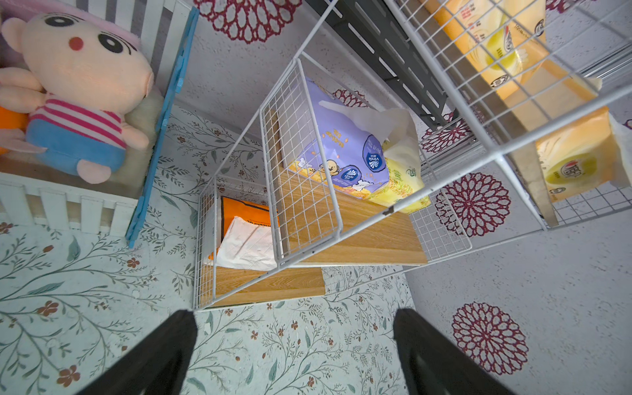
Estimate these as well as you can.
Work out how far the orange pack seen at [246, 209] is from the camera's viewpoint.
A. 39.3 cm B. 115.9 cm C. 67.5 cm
A. 39.3 cm
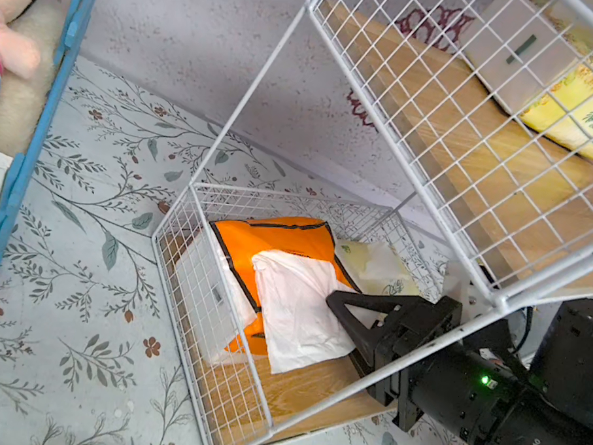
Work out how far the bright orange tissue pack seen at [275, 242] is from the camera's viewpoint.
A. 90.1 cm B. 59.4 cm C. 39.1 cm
C. 39.1 cm
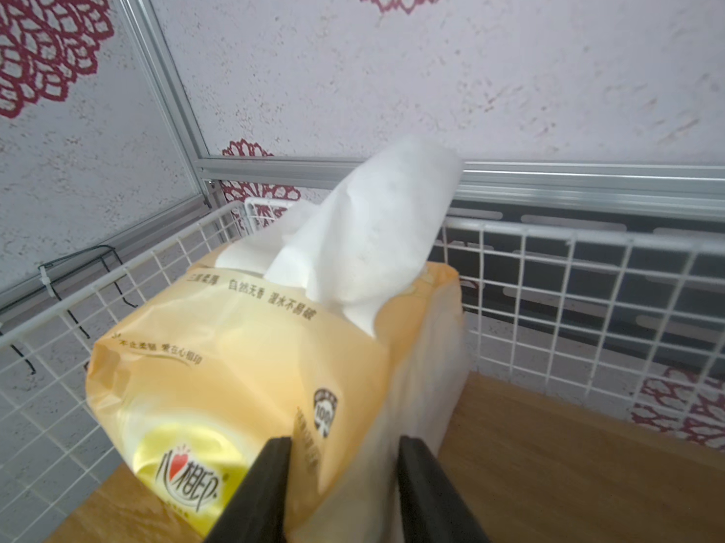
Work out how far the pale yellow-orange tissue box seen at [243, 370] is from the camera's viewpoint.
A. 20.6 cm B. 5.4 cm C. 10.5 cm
C. 10.5 cm
